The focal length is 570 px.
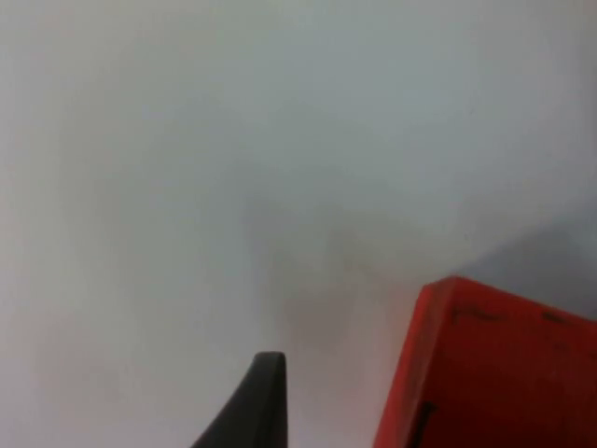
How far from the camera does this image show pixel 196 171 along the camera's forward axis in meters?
0.168

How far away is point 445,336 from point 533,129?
81 mm

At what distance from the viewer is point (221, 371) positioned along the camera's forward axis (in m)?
0.160

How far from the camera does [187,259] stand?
0.165 meters

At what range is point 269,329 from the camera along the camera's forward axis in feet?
0.528

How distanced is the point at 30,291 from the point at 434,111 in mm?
128

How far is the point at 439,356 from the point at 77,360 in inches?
4.16

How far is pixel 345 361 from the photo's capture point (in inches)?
6.23

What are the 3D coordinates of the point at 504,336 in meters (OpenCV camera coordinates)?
(0.038, 0.019, 0.109)

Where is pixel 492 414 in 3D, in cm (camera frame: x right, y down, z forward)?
(3.5, 3.3, 10.7)

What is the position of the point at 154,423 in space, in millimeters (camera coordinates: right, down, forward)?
(-41, 52, 160)

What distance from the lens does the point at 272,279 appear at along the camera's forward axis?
0.163 m

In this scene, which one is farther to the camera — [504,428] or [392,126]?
[392,126]

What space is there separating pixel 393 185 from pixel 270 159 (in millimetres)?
36

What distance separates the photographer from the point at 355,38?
17.0 centimetres

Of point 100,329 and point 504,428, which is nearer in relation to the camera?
point 504,428

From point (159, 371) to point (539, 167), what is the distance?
12.1 cm

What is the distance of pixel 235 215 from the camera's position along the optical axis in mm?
166

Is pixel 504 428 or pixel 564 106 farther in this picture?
pixel 564 106

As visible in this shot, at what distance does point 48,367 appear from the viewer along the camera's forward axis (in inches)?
6.47

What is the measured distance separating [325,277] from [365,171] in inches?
1.29
